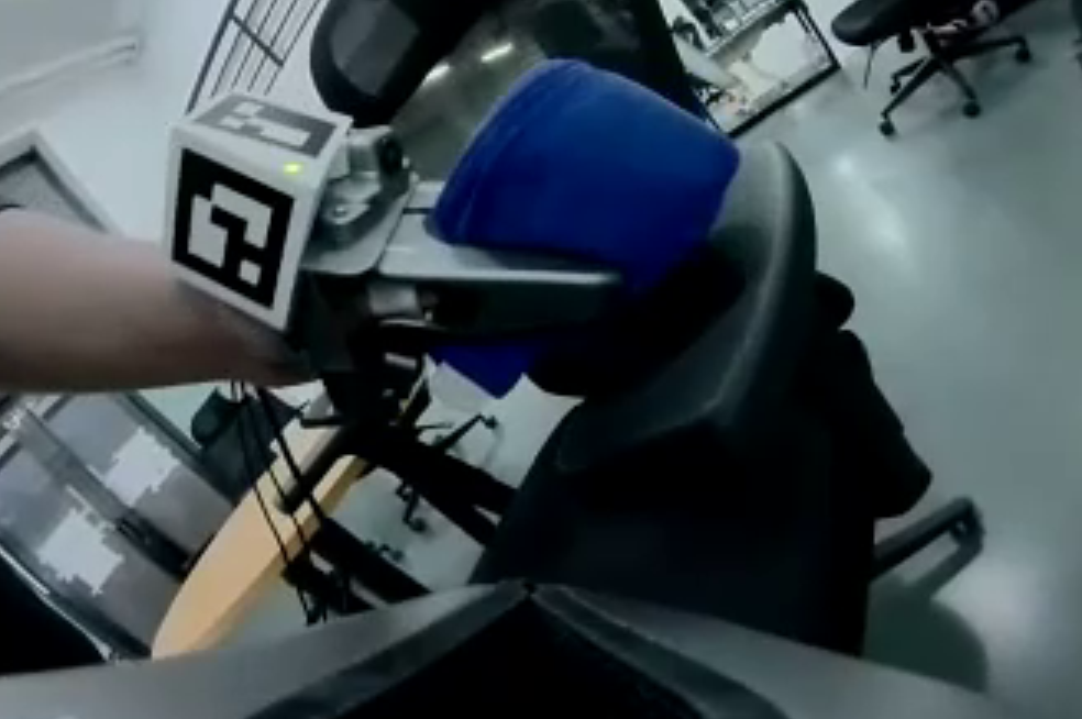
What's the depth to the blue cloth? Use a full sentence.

The camera sees the blue cloth at a depth of 18.5 cm.

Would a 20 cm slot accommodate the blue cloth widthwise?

yes

